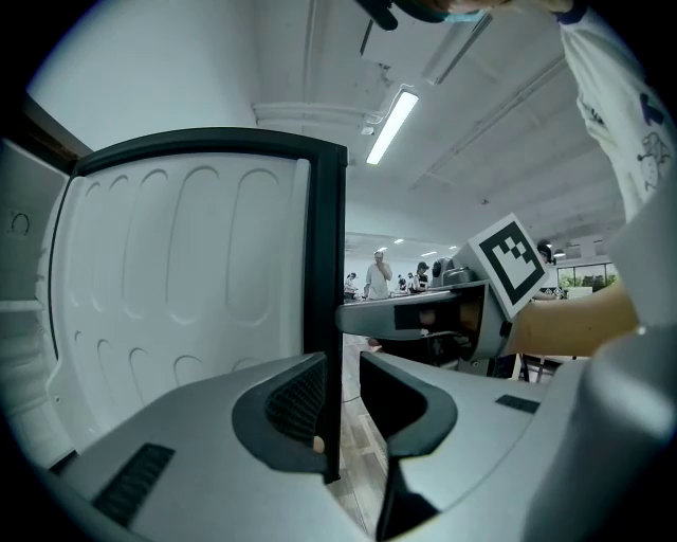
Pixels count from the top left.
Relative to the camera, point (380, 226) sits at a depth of 11 feet.
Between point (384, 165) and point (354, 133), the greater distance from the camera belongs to point (384, 165).
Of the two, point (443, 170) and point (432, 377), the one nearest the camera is point (432, 377).
